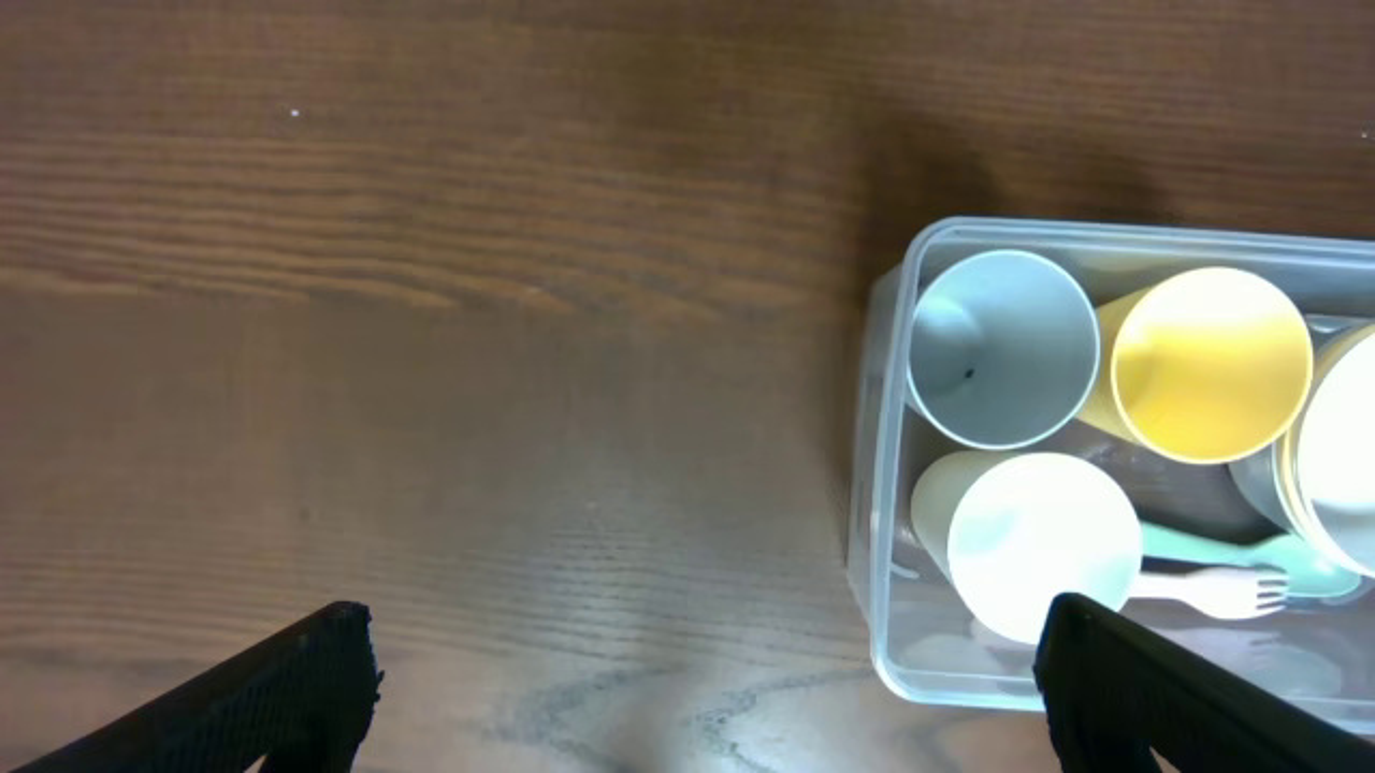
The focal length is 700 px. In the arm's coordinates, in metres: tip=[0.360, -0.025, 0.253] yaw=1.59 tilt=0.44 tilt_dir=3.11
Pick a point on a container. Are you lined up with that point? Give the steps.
Container: pixel (1300, 651)
Spot straight below the gripper: (677, 445)
Gap right in the image ≈ 0.334 m
Gap up in the image ≈ -0.107 m
Image right, in the arm's axes = (cos(yaw), sin(yaw)) = (cos(1.59), sin(1.59)) = (-0.019, 1.000)
Image up, in the arm's axes = (-sin(yaw), cos(yaw)) = (-1.000, -0.019)
Move = gap right × image right + gap up × image up = 0.334 × (-0.019, 1.000) + (-0.107) × (-1.000, -0.019) = (0.101, 0.336) m
Goal = tip + move = (0.360, -0.025) + (0.101, 0.336) = (0.461, 0.311) m
Distance to move = √(0.101² + 0.336²) = 0.351 m
Lined up (within 0.02 m)? 0.351 ≥ 0.02, so no
